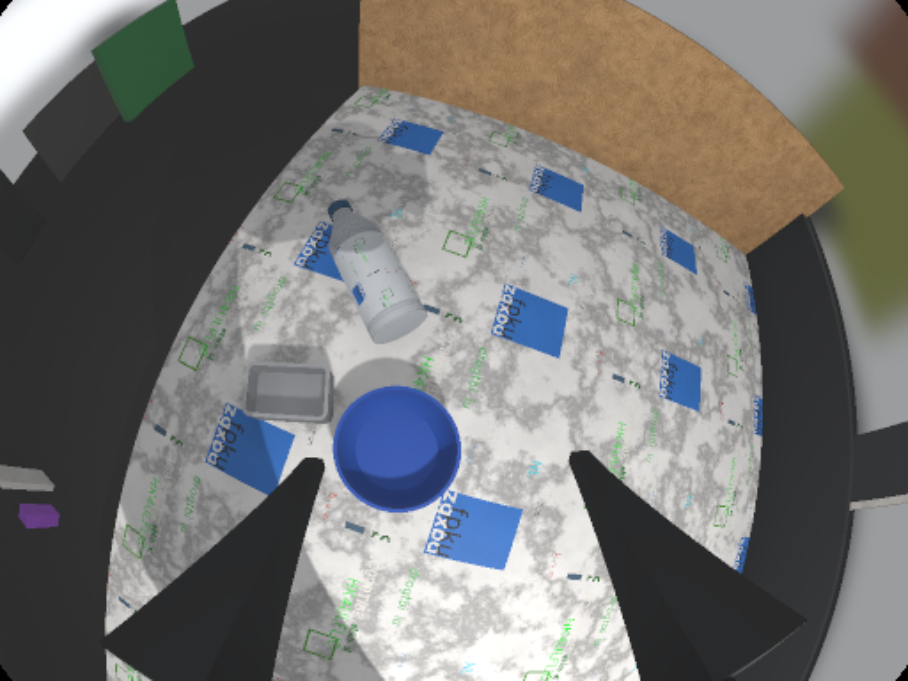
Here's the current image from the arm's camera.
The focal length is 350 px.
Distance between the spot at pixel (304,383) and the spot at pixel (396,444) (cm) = 11.9
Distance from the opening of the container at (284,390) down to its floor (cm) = 2.8
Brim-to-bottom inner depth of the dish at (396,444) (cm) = 3.9
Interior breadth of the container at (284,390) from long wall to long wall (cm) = 4.9
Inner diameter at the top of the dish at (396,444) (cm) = 11.3
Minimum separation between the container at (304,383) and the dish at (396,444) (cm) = 1.7
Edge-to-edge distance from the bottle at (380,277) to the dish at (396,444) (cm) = 5.3
